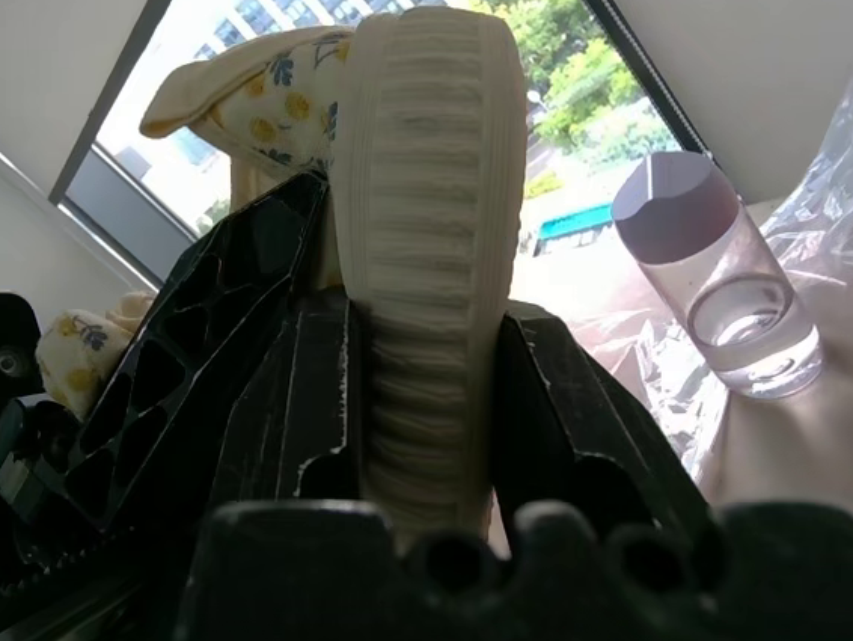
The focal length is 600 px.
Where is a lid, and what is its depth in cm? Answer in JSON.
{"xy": [677, 202], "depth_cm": 30.5}
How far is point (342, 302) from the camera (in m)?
0.09
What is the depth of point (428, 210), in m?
0.08
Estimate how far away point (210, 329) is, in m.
0.10
